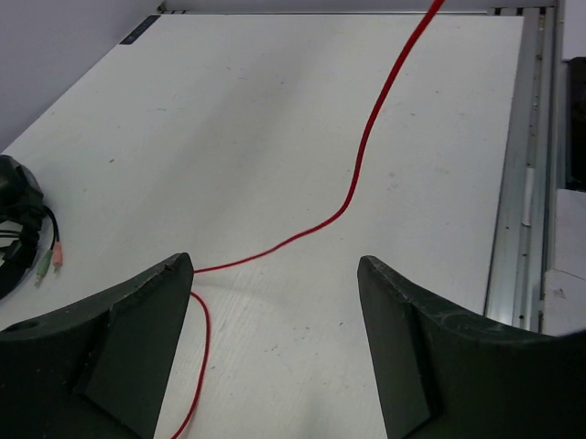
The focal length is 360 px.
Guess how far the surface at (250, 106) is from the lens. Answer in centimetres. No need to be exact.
51 centimetres
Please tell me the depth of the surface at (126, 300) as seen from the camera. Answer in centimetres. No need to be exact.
10 centimetres
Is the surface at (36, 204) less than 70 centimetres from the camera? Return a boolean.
True
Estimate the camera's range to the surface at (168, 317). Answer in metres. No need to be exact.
0.12 metres
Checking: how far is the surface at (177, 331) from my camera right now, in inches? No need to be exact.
5 inches
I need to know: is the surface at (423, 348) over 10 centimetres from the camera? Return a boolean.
False
